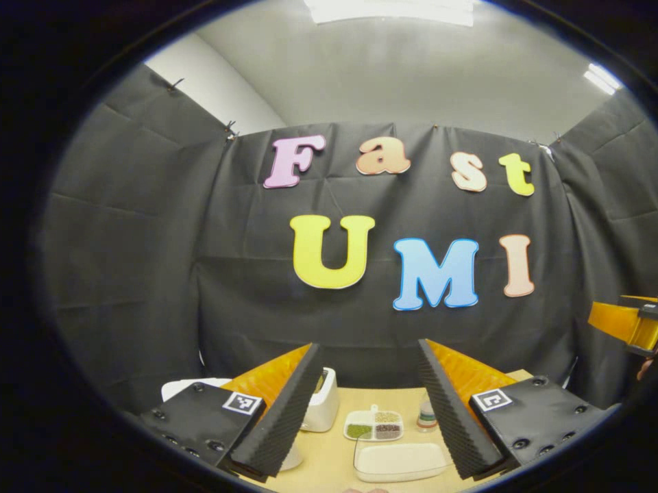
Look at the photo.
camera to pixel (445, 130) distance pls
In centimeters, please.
88.3 centimeters.
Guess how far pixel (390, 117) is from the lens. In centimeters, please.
Looks like 213.5 centimeters.
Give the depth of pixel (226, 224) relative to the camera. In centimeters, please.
Approximately 99.2 centimeters.
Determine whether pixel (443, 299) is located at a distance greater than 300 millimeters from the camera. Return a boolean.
True
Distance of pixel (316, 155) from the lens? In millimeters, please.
It's 991 millimeters away.
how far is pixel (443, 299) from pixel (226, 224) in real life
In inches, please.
Close to 41.4 inches.
